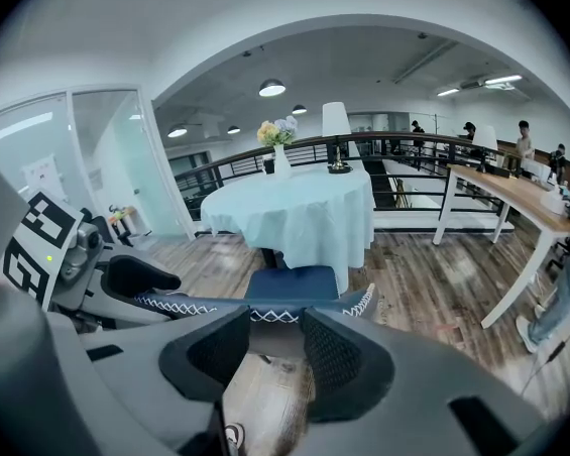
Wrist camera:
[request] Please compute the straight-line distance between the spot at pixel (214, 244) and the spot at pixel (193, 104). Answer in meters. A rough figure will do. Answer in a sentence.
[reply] A straight line from the spot at pixel (214, 244) to the spot at pixel (193, 104) would be 4.60m long.
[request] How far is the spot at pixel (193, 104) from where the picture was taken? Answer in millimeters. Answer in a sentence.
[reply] The depth of the spot at pixel (193, 104) is 3404mm.
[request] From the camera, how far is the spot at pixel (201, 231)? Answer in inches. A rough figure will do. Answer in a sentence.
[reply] The estimated depth of the spot at pixel (201, 231) from the camera is 87in.
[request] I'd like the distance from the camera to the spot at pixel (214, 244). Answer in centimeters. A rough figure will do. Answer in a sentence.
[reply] Along the camera's viewing axis, the spot at pixel (214, 244) is 188cm out.
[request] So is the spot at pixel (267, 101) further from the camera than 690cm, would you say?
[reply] no
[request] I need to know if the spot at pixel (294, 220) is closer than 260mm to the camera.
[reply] no
